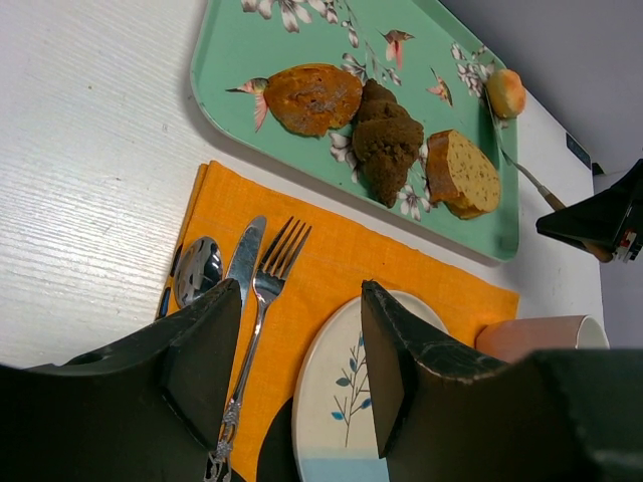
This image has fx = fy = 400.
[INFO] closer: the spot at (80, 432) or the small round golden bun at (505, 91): The spot at (80, 432)
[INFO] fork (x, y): (263, 291)
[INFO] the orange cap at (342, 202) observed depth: Not in view
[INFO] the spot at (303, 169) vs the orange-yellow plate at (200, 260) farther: Not found
